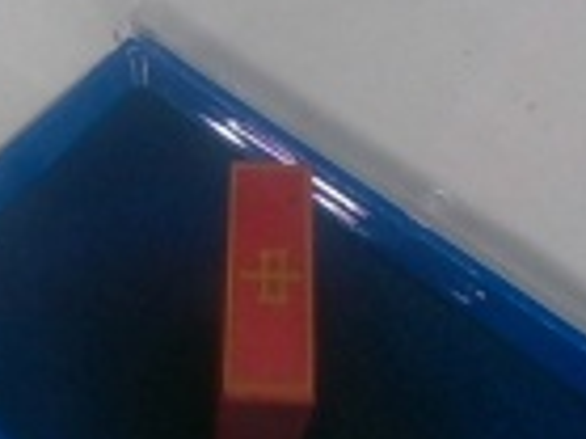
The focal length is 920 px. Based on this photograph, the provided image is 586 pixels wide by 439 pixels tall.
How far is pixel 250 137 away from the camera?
0.560ft

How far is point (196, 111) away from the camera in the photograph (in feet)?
0.57

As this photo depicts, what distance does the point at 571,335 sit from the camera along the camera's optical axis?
15.5cm

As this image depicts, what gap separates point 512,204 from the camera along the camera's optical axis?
0.19 m

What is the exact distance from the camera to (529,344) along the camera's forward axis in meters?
0.16

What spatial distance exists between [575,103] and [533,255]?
3.8 cm

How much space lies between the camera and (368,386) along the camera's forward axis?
5.90 inches

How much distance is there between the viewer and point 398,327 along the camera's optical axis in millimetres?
156

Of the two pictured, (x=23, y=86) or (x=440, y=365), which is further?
(x=23, y=86)

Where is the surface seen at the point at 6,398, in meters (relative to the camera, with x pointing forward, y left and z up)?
(0.141, 0.046, -0.029)

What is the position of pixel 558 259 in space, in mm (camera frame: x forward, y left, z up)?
(183, -49, -8)

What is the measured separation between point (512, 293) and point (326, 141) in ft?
0.18

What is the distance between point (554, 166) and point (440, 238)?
4.4cm

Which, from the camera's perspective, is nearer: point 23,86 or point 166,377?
point 166,377

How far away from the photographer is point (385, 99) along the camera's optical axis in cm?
19.9

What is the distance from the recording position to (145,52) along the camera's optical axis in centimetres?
17.7

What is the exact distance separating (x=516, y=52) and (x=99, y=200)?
9.8 cm

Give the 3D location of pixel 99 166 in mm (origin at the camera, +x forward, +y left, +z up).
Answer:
(167, 36, 10)

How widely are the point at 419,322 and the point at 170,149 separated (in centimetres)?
5.4

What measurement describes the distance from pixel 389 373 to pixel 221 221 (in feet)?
0.13
